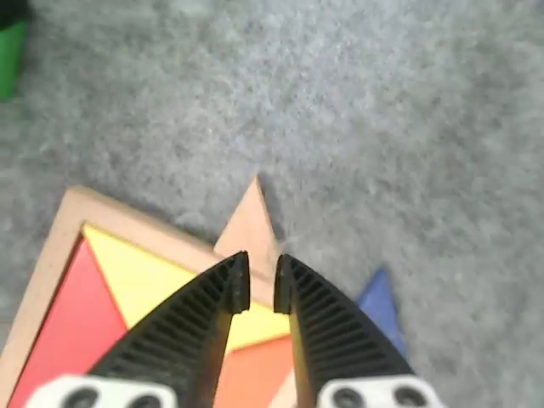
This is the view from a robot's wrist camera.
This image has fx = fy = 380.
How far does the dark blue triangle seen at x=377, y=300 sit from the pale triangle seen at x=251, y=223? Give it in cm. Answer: around 6.1 centimeters
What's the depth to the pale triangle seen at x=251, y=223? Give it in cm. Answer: around 15.6 centimeters
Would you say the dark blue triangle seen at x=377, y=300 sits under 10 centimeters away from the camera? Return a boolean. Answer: false
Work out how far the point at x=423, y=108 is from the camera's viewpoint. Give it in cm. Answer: around 14.9 centimeters
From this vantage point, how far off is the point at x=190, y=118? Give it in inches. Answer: around 5.8 inches
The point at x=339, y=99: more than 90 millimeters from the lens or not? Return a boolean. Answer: true
